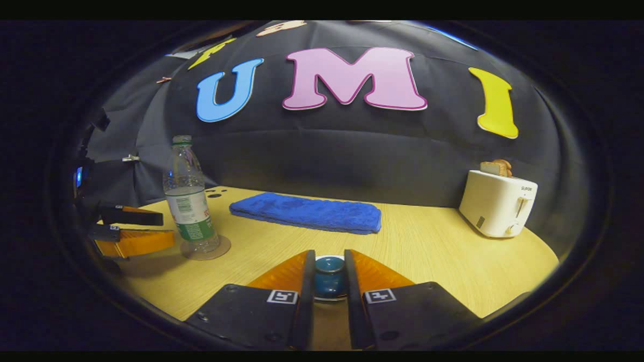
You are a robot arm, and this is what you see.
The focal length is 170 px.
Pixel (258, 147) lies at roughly 497mm from the camera.
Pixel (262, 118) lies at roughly 452mm from the camera.
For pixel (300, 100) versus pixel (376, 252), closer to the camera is pixel (376, 252).
